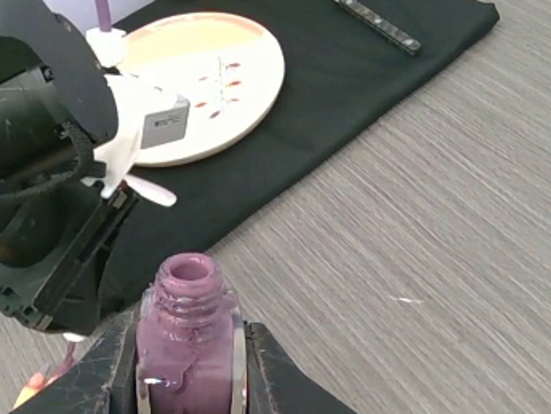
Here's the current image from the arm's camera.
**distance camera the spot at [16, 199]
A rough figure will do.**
Estimated at 26 cm.

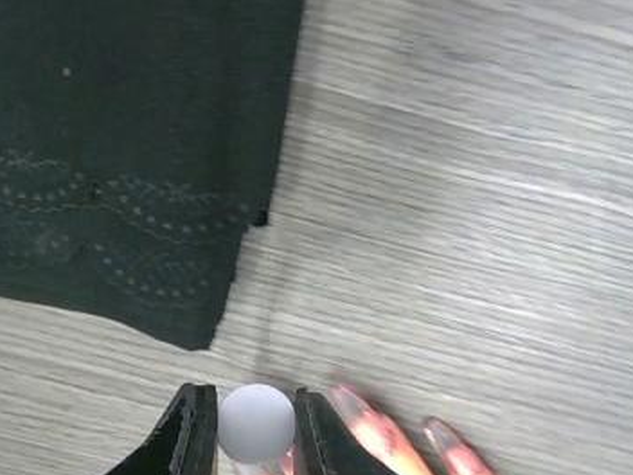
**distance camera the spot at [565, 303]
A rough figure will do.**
Estimated at 19 cm.

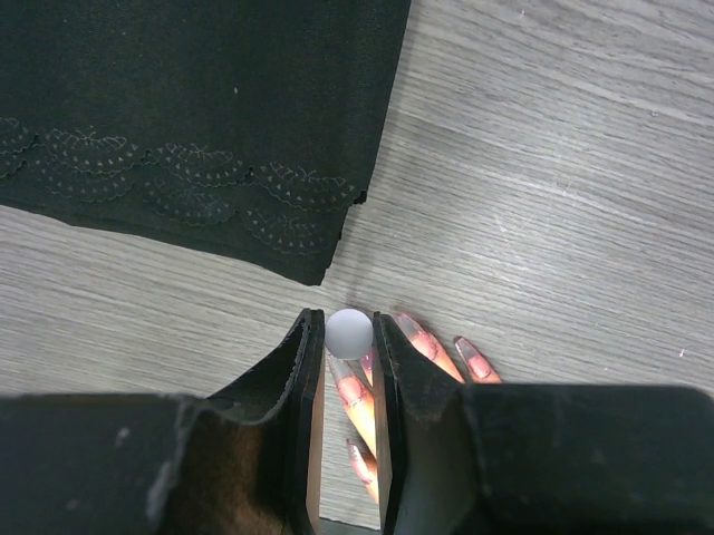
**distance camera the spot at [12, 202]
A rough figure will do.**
Estimated at 16 cm.

